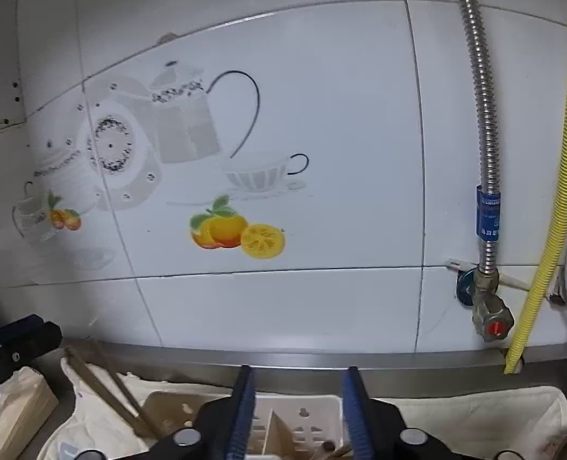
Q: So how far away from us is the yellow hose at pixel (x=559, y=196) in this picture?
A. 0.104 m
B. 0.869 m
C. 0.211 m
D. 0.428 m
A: C
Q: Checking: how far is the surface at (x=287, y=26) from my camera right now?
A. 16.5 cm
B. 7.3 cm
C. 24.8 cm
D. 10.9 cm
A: C
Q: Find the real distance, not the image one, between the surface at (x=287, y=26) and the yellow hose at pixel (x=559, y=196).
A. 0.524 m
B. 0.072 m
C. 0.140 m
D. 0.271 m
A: D
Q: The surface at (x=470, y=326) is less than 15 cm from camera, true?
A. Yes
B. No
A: B
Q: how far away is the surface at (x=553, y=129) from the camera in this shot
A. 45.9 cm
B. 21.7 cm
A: B
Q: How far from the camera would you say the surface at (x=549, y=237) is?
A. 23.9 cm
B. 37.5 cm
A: A
